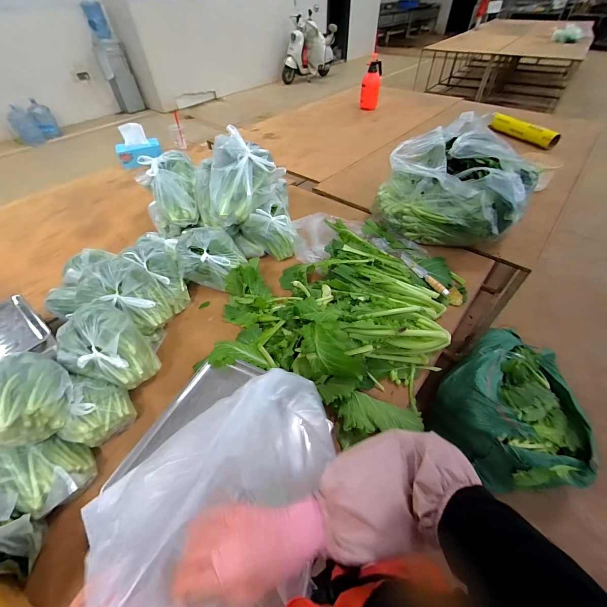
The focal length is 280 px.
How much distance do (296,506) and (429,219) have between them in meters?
0.94

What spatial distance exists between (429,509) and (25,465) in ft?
2.42

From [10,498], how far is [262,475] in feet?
1.69

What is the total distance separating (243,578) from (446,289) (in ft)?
2.89

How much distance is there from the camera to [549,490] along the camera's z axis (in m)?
1.14

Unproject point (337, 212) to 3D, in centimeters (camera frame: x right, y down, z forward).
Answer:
(17.4, -47.0, 146.7)

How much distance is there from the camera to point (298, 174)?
1572mm

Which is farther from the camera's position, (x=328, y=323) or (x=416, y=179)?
(x=416, y=179)

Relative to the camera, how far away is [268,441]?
40.7 centimetres

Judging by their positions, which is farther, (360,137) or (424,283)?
(360,137)

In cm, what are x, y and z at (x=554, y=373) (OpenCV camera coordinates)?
(125.2, 34.7, 141.5)

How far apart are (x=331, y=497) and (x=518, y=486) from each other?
52.14 inches

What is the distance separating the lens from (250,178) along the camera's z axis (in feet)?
3.33

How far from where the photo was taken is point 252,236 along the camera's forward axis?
105.5cm

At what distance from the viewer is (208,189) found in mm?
979

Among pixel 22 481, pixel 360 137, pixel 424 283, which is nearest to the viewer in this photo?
pixel 22 481

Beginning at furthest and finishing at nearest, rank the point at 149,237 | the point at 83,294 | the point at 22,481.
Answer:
1. the point at 149,237
2. the point at 83,294
3. the point at 22,481

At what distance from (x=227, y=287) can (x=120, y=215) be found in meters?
0.80

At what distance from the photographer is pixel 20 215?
4.456ft

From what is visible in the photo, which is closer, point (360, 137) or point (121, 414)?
point (121, 414)

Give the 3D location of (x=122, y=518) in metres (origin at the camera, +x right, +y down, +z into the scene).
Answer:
(-0.202, 0.240, 0.317)

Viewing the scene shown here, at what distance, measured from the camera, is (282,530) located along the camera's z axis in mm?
310

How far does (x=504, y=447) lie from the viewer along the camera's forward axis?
3.695 ft
